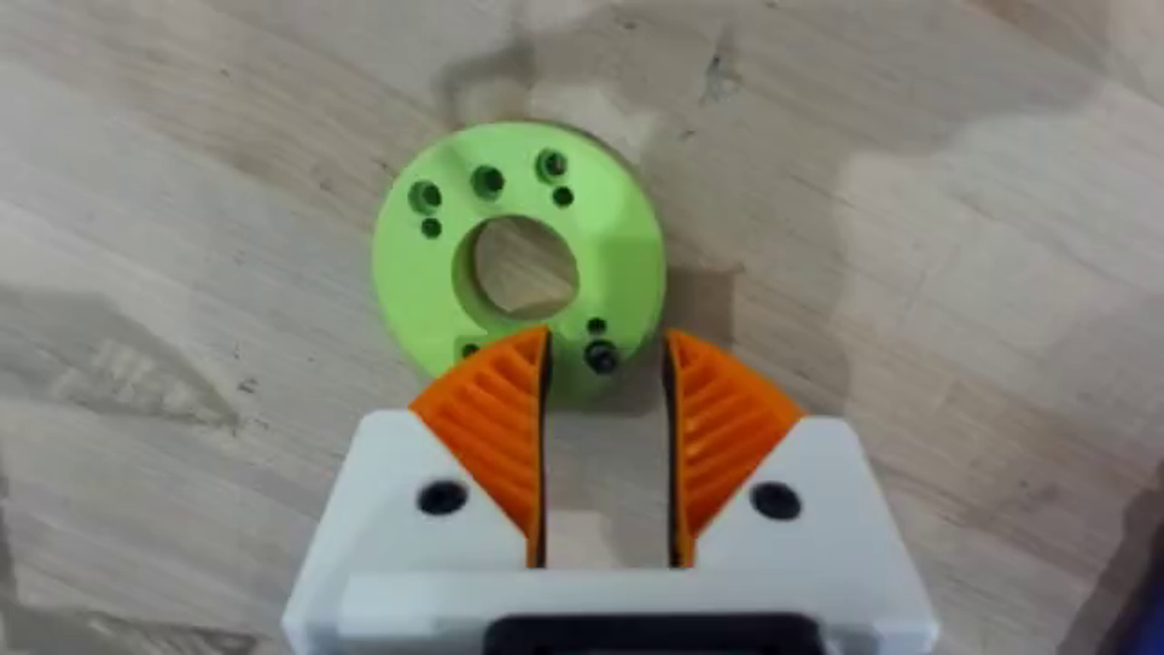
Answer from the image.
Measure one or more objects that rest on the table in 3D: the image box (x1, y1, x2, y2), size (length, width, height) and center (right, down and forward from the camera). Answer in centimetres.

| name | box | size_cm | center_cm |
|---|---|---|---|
| green plastic ring | [373, 122, 666, 404] | [8.8, 8.0, 2.1] | [-1.8, -2.2, 20.9] |

